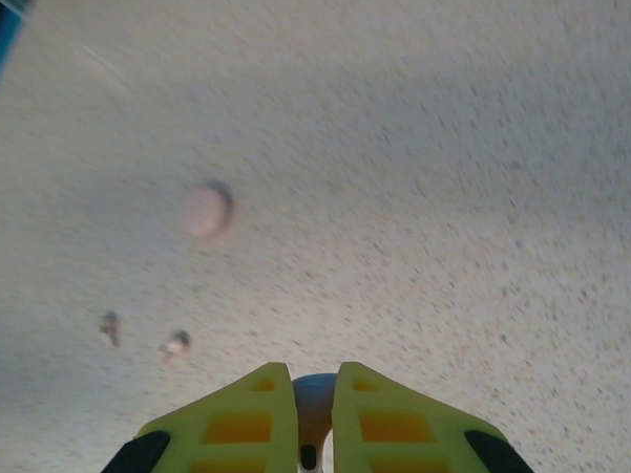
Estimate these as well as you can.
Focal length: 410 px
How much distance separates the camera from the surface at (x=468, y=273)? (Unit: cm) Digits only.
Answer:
29.9
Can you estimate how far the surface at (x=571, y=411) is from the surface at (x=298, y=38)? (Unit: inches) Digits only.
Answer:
15.6
